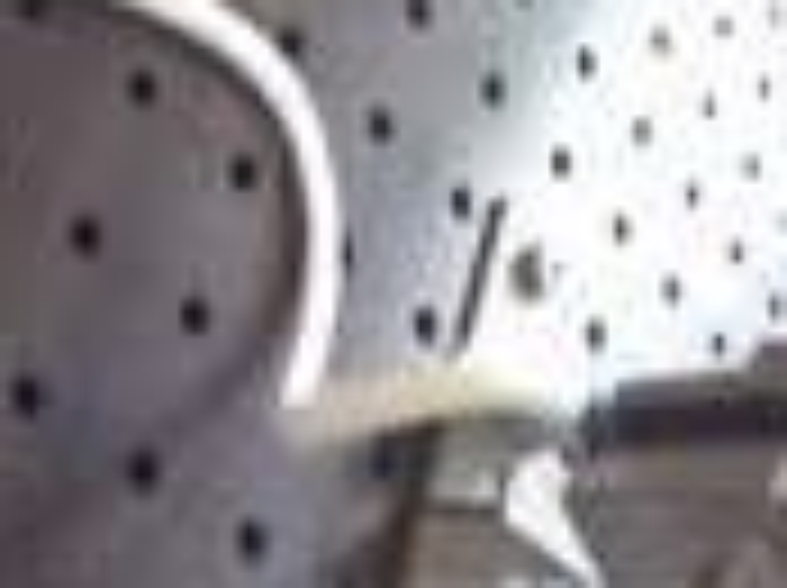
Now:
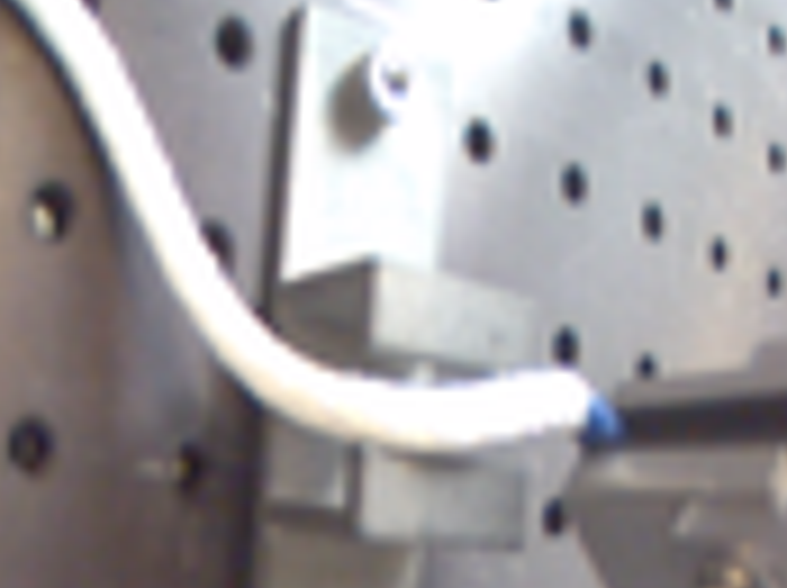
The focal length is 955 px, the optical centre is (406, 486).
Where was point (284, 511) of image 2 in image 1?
[440, 506]
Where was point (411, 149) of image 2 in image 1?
[556, 318]
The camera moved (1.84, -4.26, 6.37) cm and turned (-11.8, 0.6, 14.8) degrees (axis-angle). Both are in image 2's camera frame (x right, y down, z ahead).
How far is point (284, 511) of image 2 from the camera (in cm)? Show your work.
In image 1: (440, 506)
Lens distortion: small
Corrected for the turn = (440, 506) rotated by (11.8, -0.6, -14.8) degrees = (409, 301)
Shift in y = 301 - 511 = -210 px
Pixels from centre = 301 - 486 = -185 px
Depth = (focal length × move down - pixels from centre × move ahead) / shift = (955 × (-4.26) - (-185) × 6.37) / (-210) = (-4068.3 - (-1178.45)) / (-210) = -2889.85 / (-210) = 13.8 cm
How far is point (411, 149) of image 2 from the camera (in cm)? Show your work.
In image 1: (556, 318)
Lens distortion: too large to triangulate
Depth ≈ 15.4 cm
